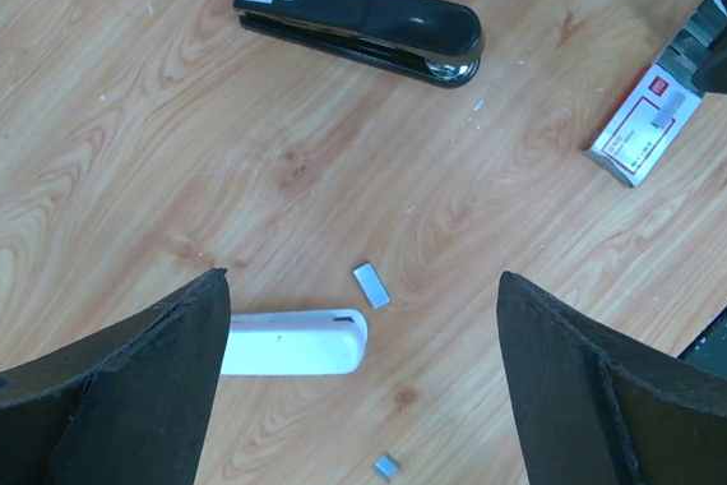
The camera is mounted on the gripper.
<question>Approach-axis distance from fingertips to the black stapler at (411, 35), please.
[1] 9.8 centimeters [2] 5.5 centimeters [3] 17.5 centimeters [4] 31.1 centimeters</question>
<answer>3</answer>
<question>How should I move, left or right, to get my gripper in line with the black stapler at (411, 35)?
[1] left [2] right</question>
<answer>2</answer>
